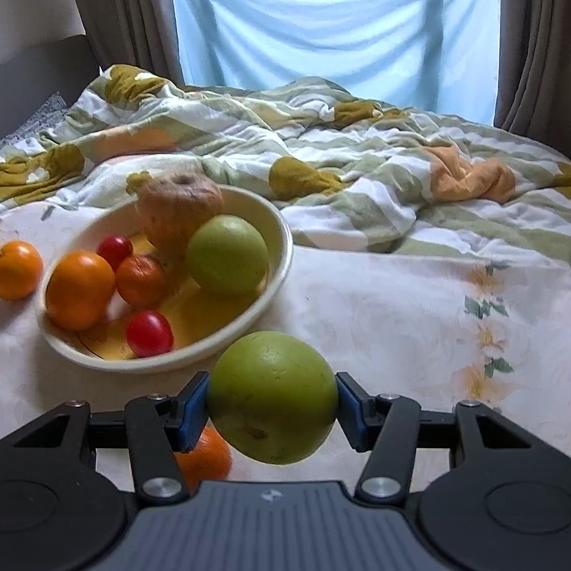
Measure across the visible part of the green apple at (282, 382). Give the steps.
Real span ≈ 4.3 cm
Edge pixels: (237, 450), (308, 344)
Span in the image = √((308 − 237)² + (450 − 344)²) = 128 px
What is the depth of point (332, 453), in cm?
18.3
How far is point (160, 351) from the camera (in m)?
0.214
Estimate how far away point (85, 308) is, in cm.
22.6
